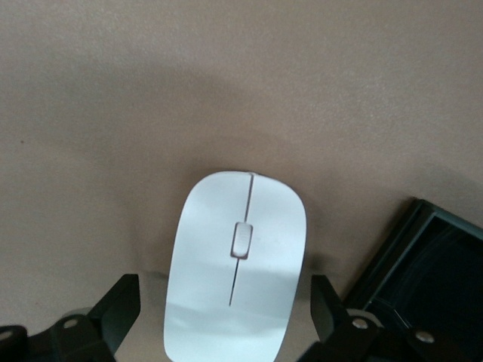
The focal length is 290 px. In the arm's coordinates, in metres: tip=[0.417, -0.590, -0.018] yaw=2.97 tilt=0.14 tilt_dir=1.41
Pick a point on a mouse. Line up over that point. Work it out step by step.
Mouse: pixel (238, 249)
Where the gripper would land: (225, 294)
Offset right in the picture ≈ 0.009 m
Offset up in the picture ≈ 0.043 m
Picture right, in the arm's axes = (cos(yaw), sin(yaw)) = (cos(2.97), sin(2.97)) = (-0.985, 0.171)
Picture up, in the arm's axes = (-sin(yaw), cos(yaw)) = (-0.171, -0.985)
Move = offset right · picture right + offset up · picture up = 0.009 · (-0.985, 0.171) + 0.043 · (-0.171, -0.985) = (-0.016, -0.041) m
Target = tip + move = (0.417, -0.590) + (-0.016, -0.041) = (0.401, -0.631) m
Distance to move = √((-0.016)² + (-0.041)²) = 0.044 m
Lined up before moving (within 0.02 m)? 0.044 ≥ 0.02, so no
